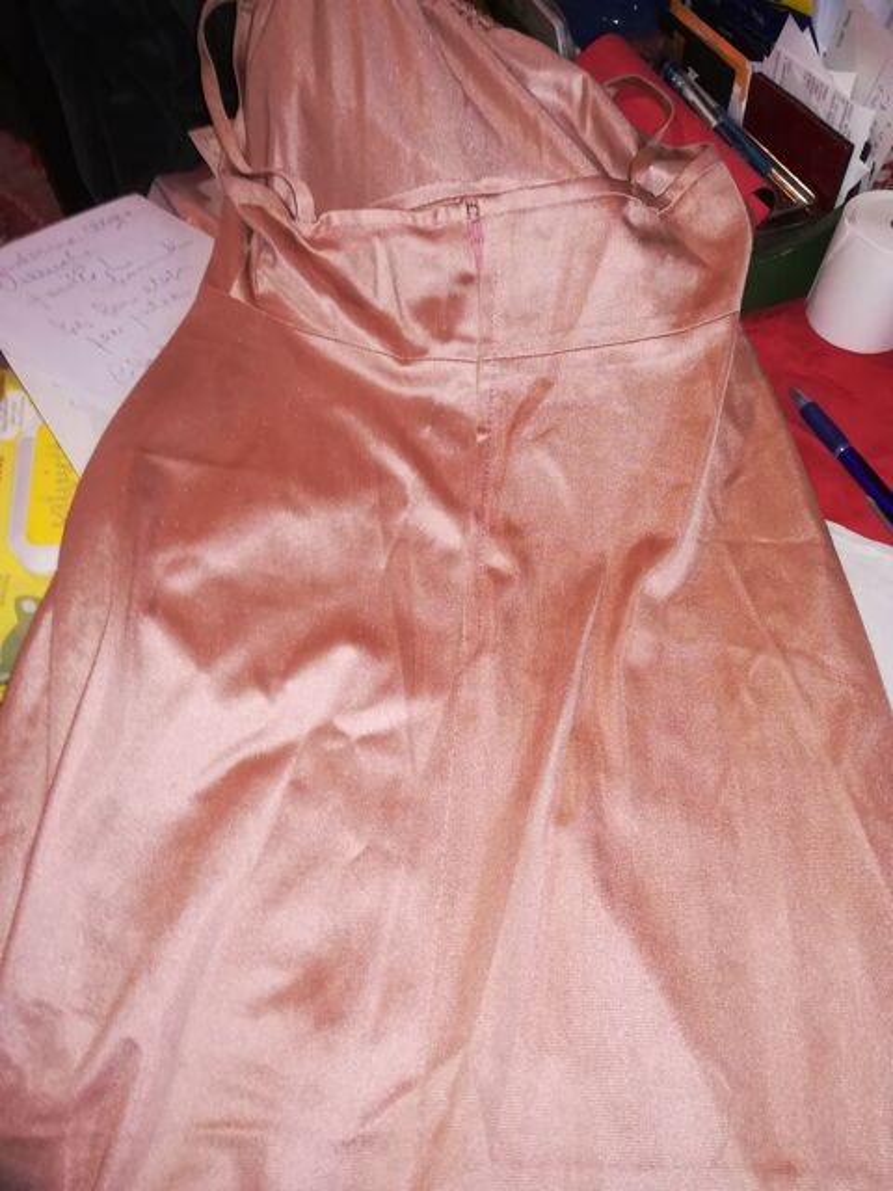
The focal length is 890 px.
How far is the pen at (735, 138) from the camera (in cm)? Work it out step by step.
Edge pixels: (671, 61), (802, 208)
Real size across the view ≈ 12.8 cm
Size in the image = √((802 − 671)² + (208 − 61)²) = 197 px
Depth = focal length × real size / size in the image = 890 × 12.8 / 197 = 57.8 cm
